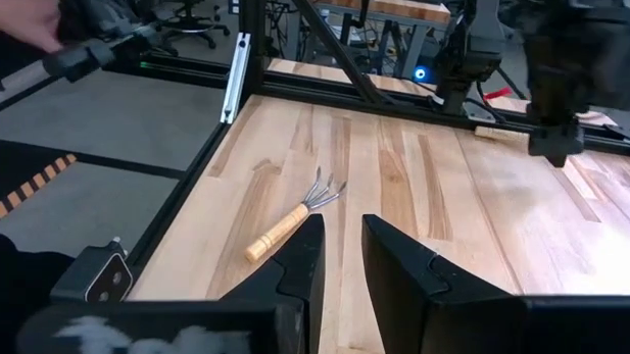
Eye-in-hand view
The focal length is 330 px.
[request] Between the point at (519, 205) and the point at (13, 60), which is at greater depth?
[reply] point at (13, 60)
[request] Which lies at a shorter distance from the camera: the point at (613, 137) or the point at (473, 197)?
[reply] point at (473, 197)
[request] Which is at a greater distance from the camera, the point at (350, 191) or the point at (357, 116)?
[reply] point at (357, 116)
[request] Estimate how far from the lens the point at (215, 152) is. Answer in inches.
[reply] 18.1
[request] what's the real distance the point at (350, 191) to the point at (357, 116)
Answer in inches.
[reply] 7.9
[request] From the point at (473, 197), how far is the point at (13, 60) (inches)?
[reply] 110.9
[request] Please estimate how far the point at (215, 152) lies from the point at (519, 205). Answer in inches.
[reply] 16.7
